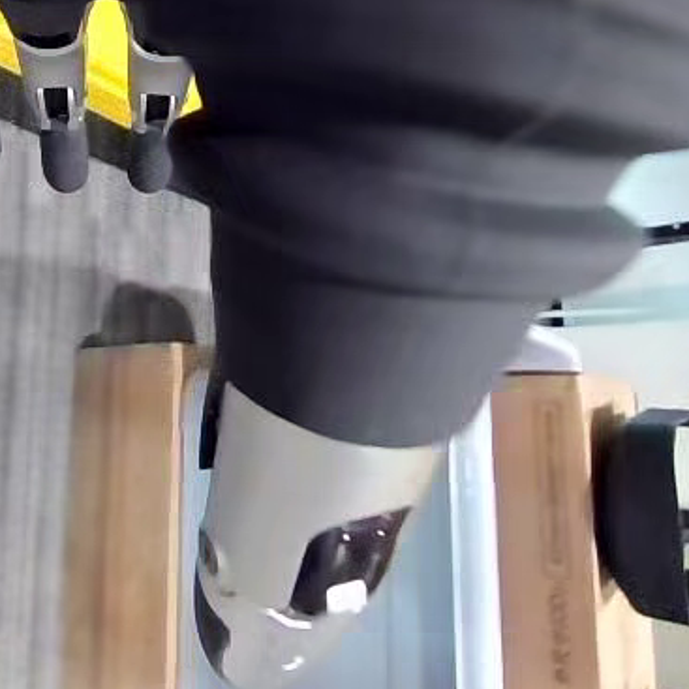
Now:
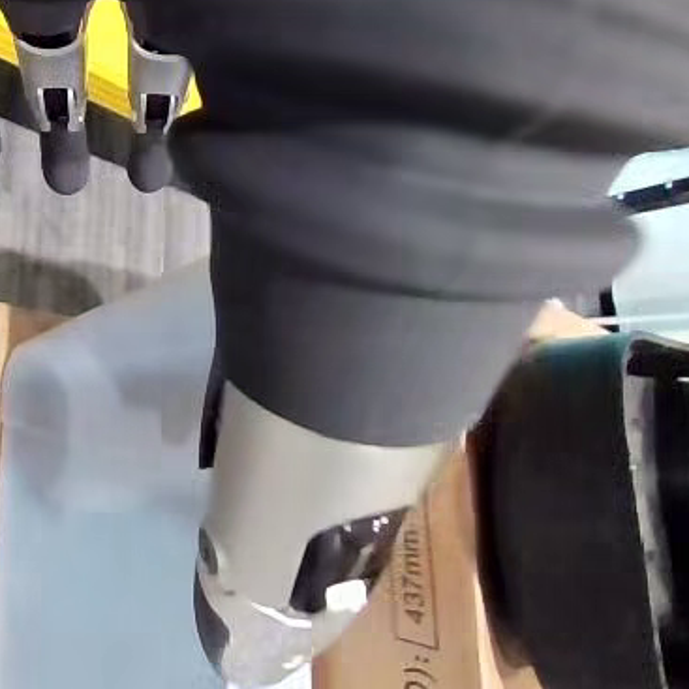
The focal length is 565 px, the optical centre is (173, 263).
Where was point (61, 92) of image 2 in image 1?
on the gripper
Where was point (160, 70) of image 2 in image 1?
on the gripper
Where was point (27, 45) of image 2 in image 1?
on the gripper
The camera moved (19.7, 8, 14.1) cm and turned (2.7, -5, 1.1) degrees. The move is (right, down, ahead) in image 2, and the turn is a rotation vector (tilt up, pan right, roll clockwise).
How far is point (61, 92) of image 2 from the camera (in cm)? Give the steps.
Match in image 1: it moves with the camera, so can't triangulate
Depth by eye ~ 16.3 cm
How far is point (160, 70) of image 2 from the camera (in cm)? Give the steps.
Match in image 1: it moves with the camera, so can't triangulate
Depth by eye ~ 13.8 cm
